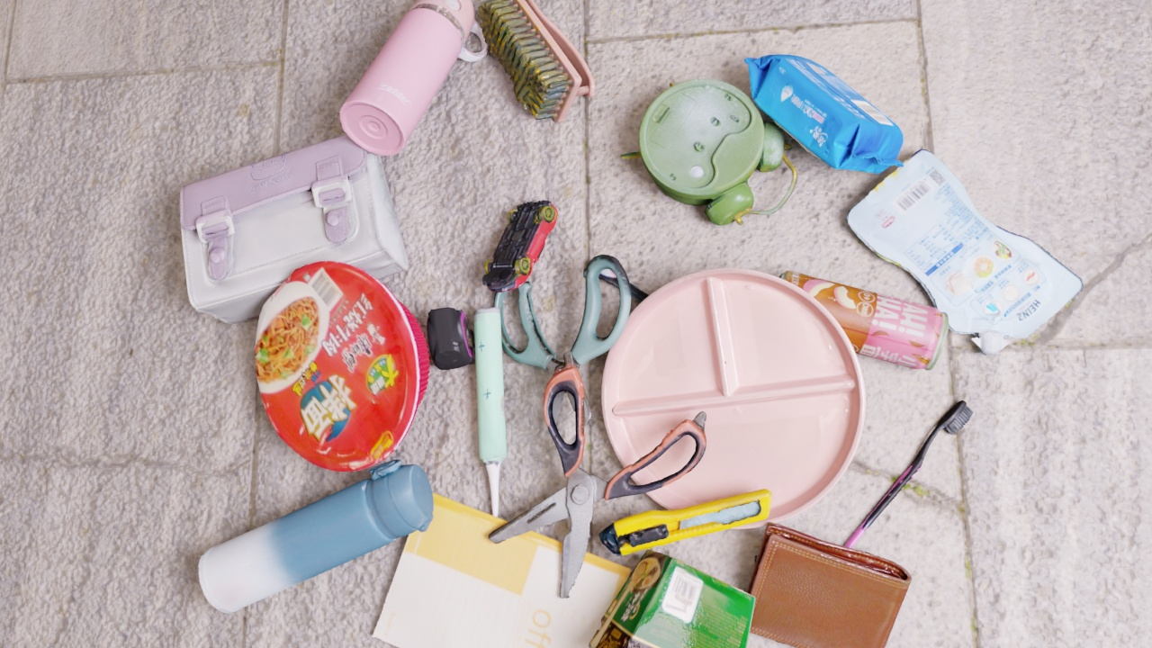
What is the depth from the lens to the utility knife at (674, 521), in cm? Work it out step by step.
Edge pixels: (600, 541), (770, 499)
Real size across the line of sight ≈ 15.1 cm
Size in pixels = sqrt((770 - 600)^2 + (541 - 499)^2) = 175 px
Focal length ≈ 830 px
Depth = focal length * real size / size in pixels = 830 * 15.1 / 175 = 71.6 cm
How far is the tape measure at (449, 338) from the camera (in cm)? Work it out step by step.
Edge pixels: (448, 307), (448, 370)
Real size across the line of sight ≈ 6.0 cm
Size in pixels = 370 - 307 = 63 px
Depth = focal length * real size / size in pixels = 830 * 6.0 / 63 = 79.0 cm
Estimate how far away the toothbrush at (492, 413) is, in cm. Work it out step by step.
Edge pixels: (487, 307), (495, 516)
Real size across the line of sight ≈ 19.7 cm
Size in pixels = sqrt((495 - 487)^2 + (516 - 307)^2) = 209 px
Depth = focal length * real size / size in pixels = 830 * 19.7 / 209 = 78.2 cm
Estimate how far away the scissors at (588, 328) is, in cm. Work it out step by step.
Edge pixels: (502, 341), (632, 292)
Real size across the line of sight ≈ 12.9 cm
Size in pixels = sqrt((632 - 502)^2 + (341 - 292)^2) = 139 px
Depth = focal length * real size / size in pixels = 830 * 12.9 / 139 = 77.0 cm
